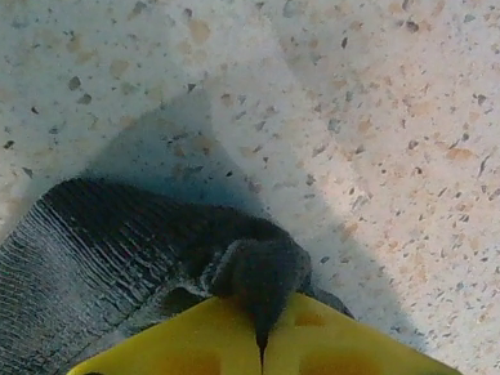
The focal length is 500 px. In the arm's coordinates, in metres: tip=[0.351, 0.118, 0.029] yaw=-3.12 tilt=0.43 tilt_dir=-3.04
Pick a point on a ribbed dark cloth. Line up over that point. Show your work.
Ribbed dark cloth: at (38, 293)
Going straight down, the gripper lands at: (226, 260)
Offset right in the image ~ -0.037 m
Offset up in the image ~ 0.011 m (as if seen from straight overhead; perspective puts the point's pixel below the landing spot)
Image right, in the arm's axes = (cos(yaw), sin(yaw)) = (cos(-3.12), sin(-3.12)) = (-1.000, -0.022)
Image up, in the arm's axes = (-sin(yaw), cos(yaw)) = (0.022, -1.000)
Move = offset right * image right + offset up * image up = -0.037 * (-1.000, -0.022) + 0.011 * (0.022, -1.000) = (0.037, -0.010) m
New position = tip + move = (0.351, 0.118) + (0.037, -0.010) = (0.388, 0.108) m
Distance to move = sqrt(0.037**2 + (-0.010)**2) = 0.038 m
Lined up before the move (within 0.02 m)? 0.038 >= 0.02, so no
